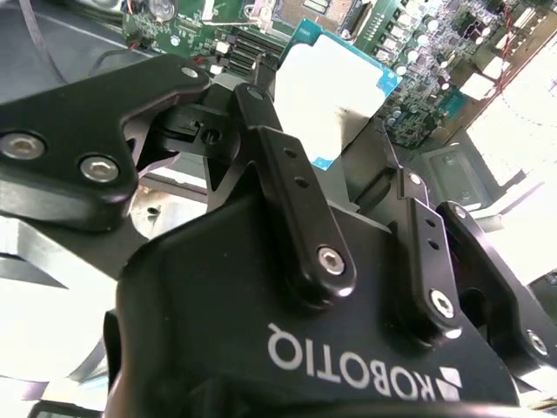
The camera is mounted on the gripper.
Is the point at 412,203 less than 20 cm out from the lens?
Yes.
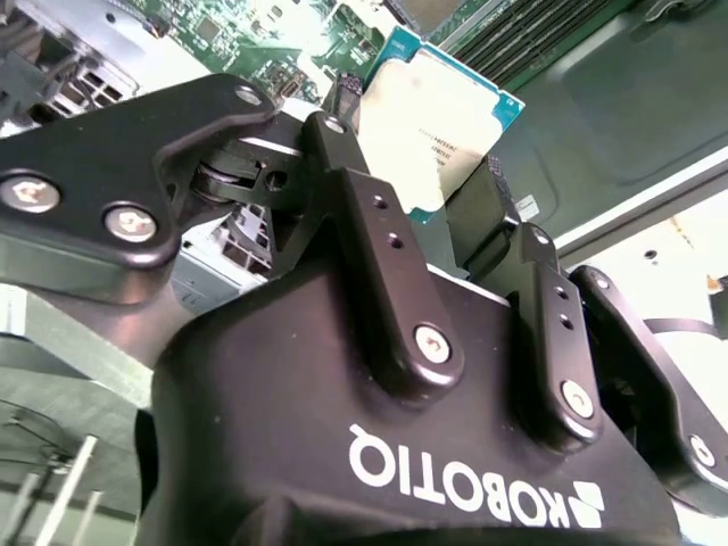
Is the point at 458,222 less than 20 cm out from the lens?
Yes.
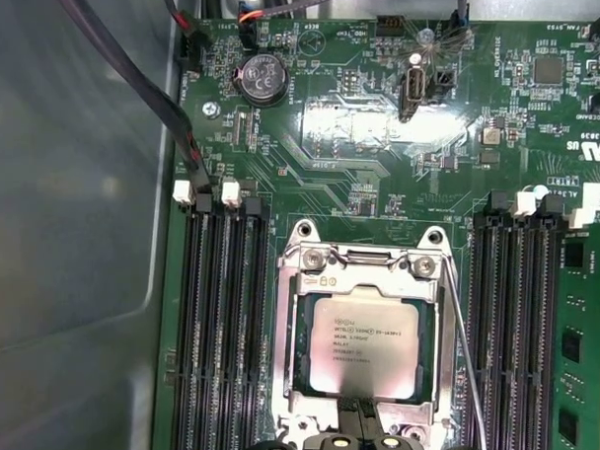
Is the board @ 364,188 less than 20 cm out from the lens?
Yes.
